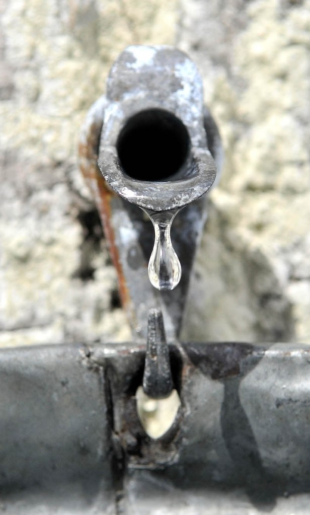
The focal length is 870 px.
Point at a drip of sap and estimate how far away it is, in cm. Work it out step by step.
Position in the image: (163, 252)
Edge pixels: (162, 211), (165, 289)
Size in the image = √((165 - 162)² + (289 - 211)²) = 78 px
Real size ≈ 1.4 cm
Depth = focal length × real size / size in the image = 870 × 1.4 / 78 = 15.6 cm
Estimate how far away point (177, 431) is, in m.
0.168
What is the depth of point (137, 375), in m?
0.168
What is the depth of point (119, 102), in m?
0.166
